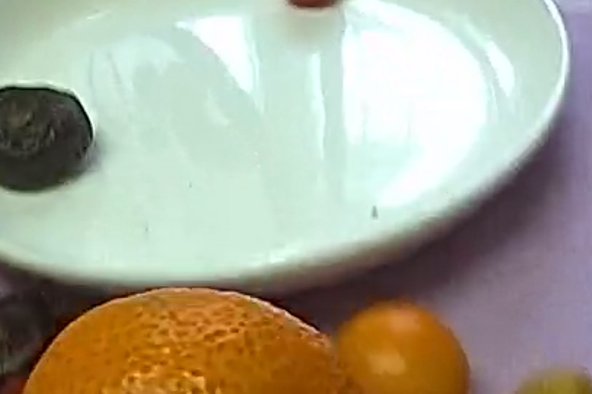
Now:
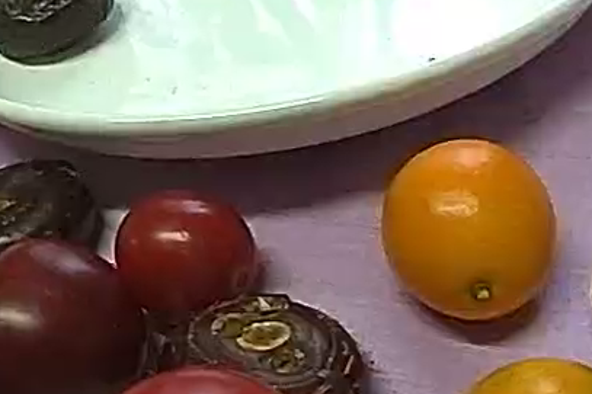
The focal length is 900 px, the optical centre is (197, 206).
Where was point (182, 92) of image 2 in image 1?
[153, 232]
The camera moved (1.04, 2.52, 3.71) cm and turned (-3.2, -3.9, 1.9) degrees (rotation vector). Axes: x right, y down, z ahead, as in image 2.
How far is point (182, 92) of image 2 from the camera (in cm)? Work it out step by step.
Match in image 1: (153, 232)
Lens distortion: small
Without the rotation = (153, 232) rotated by (3.2, 3.9, -1.9) degrees = (214, 182)
Parallax in y = 182 - 92 = 90 px
Pixels from centre = 182 - 206 = -24 px
Depth = (focal length * move down - pixels from centre * move ahead) / parallax = (900 * 2.52 - (-24) * 3.71) / 90 = (2268 - (-89.04)) / 90 = 2357.04 / 90 = 26.2 cm
